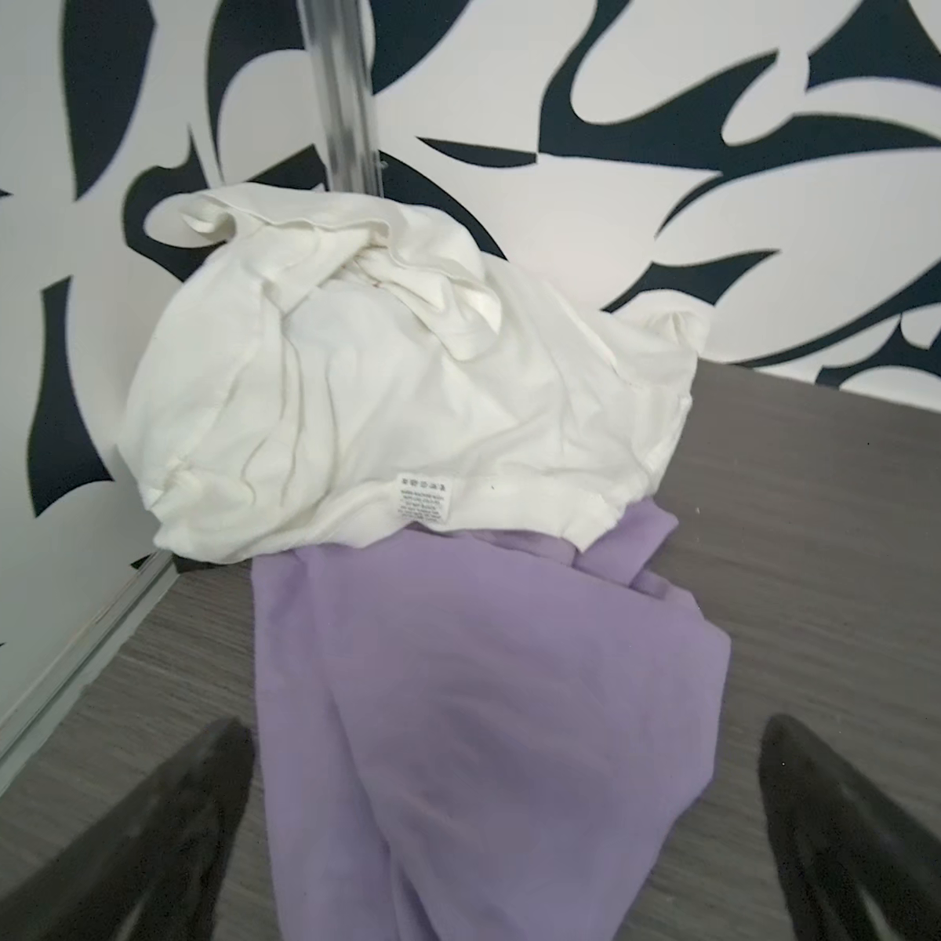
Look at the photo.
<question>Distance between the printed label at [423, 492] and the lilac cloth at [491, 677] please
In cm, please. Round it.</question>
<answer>10</answer>
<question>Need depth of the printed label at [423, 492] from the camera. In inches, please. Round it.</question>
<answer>11</answer>
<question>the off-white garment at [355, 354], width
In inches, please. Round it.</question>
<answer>9</answer>
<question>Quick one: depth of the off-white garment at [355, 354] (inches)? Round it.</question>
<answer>12</answer>
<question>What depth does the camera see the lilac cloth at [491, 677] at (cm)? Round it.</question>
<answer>23</answer>
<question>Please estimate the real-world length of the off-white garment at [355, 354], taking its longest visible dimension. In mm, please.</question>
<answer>324</answer>
